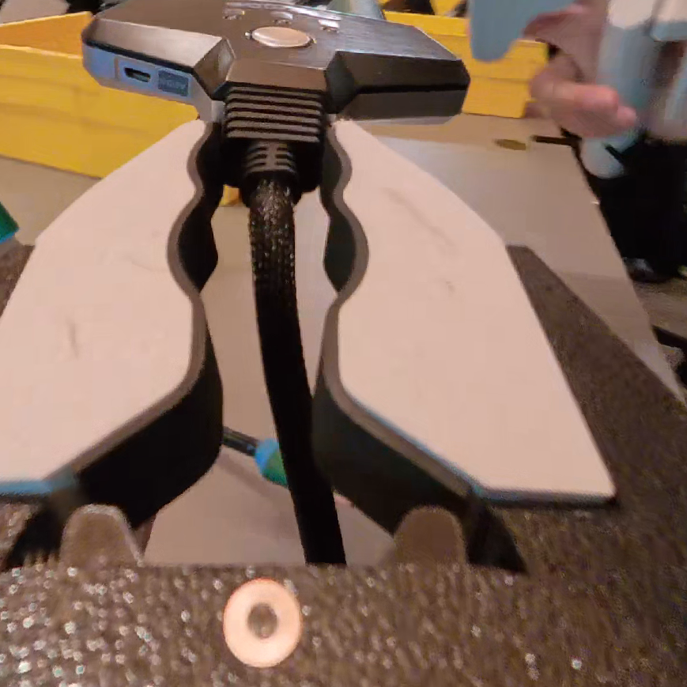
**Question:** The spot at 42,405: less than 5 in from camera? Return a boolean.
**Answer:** True

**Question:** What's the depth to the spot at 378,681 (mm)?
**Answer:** 54 mm

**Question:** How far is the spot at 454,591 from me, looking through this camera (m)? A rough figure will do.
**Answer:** 0.06 m

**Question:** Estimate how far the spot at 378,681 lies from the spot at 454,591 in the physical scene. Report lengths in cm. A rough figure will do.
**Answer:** 1 cm

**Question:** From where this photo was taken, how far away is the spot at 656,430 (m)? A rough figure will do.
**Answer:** 0.08 m

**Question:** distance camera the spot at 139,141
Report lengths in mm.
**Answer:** 457 mm

